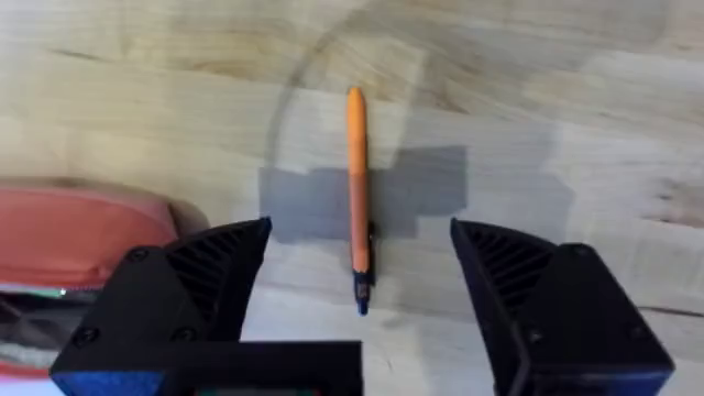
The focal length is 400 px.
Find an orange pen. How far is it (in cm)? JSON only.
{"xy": [360, 235], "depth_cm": 25.1}
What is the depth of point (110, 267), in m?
0.204
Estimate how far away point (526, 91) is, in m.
0.228
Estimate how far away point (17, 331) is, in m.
0.227
